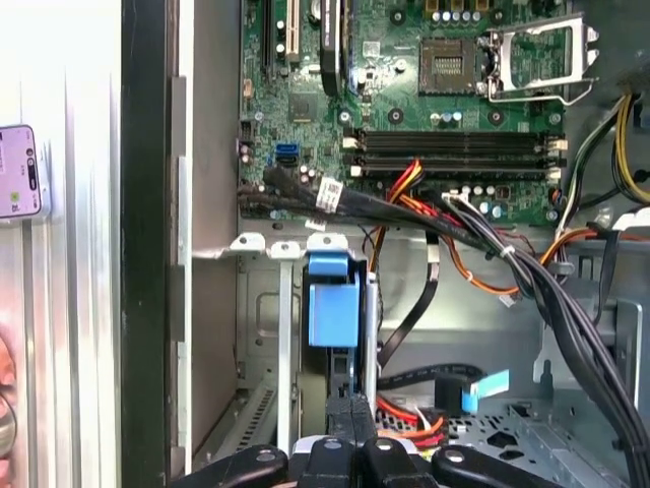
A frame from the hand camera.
- The disk located at x=332, y=305: more than 3.4 inches from the lens or not? Reply YES or NO.
- YES
- Along the viewing direction, how far away is the phone located at x=18, y=169?
- 13.0 inches
- camera distance: the spot at x=211, y=74 less than the motherboard located at x=406, y=60? Reply YES or NO.
- YES
- Judging from the image, how far is the motherboard located at x=406, y=60 from the phone located at x=18, y=169?
- 12.8 inches
- Which is closer to the camera if you compare the spot at x=598, y=429 and the spot at x=597, y=170?
- the spot at x=598, y=429
